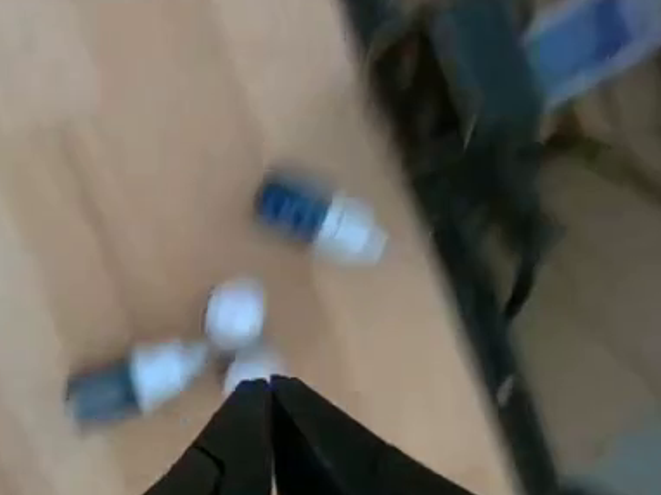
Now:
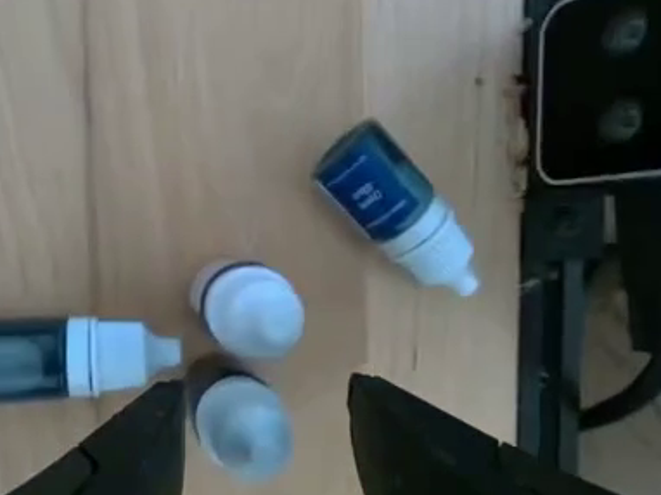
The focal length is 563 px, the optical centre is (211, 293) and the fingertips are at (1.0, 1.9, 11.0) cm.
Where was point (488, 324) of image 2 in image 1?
[405, 275]
